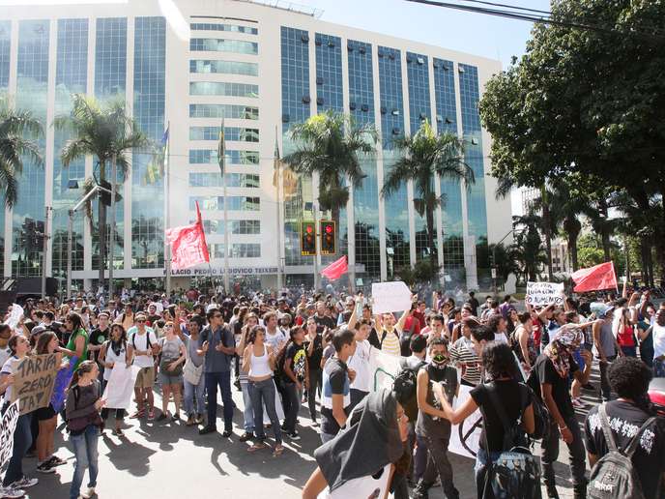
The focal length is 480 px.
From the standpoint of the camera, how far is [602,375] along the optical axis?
885 cm

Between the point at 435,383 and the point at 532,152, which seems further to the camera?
the point at 532,152

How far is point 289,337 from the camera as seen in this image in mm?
8155

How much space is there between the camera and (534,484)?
3.36 m

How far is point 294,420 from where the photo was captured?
7.50 meters

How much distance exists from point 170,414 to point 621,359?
7921 mm

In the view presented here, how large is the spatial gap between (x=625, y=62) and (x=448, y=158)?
13570mm

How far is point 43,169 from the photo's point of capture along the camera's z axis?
4483 centimetres

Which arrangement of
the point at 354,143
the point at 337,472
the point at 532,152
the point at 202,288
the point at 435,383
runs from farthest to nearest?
1. the point at 202,288
2. the point at 354,143
3. the point at 532,152
4. the point at 435,383
5. the point at 337,472

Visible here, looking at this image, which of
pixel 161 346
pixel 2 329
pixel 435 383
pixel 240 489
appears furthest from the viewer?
pixel 161 346

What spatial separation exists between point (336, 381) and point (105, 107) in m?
30.3

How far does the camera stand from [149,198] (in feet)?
151

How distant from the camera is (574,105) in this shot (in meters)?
20.6

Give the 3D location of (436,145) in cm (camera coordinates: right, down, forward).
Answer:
(700, -702, 3236)

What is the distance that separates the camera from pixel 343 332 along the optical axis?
463 cm

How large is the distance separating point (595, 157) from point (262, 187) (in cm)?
3229

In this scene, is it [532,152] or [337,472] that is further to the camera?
[532,152]

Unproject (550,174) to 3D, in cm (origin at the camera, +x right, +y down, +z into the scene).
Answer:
(1074, -370, 2378)

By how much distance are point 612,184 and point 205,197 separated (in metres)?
34.2

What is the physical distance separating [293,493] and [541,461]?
8.89 feet

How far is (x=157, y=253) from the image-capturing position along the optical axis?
45.6 m

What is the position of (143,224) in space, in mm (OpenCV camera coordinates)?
(-18377, -2397, 45772)

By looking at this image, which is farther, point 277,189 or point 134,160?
point 134,160
